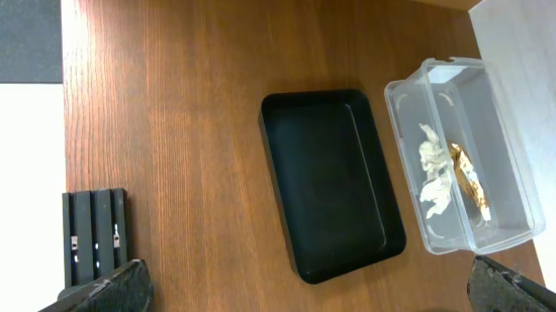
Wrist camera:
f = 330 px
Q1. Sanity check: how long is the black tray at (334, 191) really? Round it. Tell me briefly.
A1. The maximum extent of the black tray at (334, 191) is roughly 28cm.

